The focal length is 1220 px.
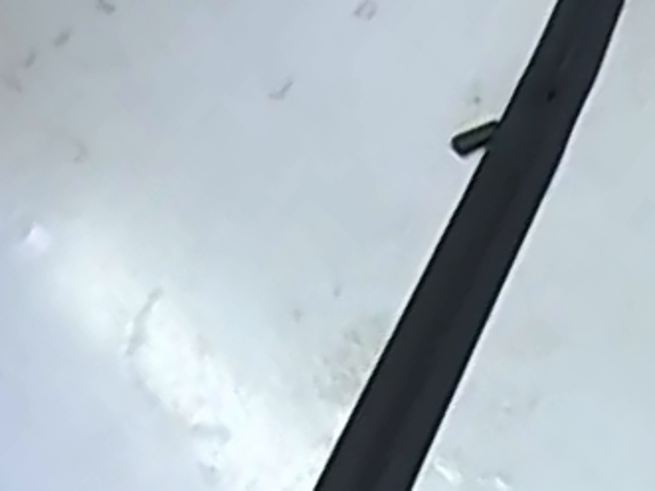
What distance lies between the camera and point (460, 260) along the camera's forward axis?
1.618 ft

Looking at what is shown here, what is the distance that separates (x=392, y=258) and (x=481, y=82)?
0.110m

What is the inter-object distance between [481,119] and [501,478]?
6.65 inches

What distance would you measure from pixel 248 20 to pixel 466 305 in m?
0.185

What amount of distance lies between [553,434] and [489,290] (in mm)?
64

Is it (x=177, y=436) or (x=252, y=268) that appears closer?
(x=177, y=436)

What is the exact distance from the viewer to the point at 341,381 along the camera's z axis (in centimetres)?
45.4

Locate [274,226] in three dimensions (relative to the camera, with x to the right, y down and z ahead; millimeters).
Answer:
(-22, -8, 498)

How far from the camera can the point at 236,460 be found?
0.434m

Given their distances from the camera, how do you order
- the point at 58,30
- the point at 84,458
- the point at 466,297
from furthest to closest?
the point at 58,30, the point at 466,297, the point at 84,458

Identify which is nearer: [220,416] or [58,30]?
[220,416]

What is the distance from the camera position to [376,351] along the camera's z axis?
46.5cm

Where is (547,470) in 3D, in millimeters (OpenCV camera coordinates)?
(78, 79, 442)

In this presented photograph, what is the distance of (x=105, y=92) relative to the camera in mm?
536

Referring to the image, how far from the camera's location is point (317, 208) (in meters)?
0.504

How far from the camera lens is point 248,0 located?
0.585 metres

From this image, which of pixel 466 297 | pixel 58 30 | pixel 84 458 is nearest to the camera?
pixel 84 458

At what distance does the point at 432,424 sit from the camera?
1.469ft

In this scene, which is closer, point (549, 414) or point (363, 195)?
point (549, 414)

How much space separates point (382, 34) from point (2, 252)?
0.207 metres

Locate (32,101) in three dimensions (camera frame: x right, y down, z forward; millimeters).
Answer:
(-130, -63, 528)

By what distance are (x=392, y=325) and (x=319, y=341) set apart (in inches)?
1.18

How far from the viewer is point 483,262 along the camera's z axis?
1.617 feet
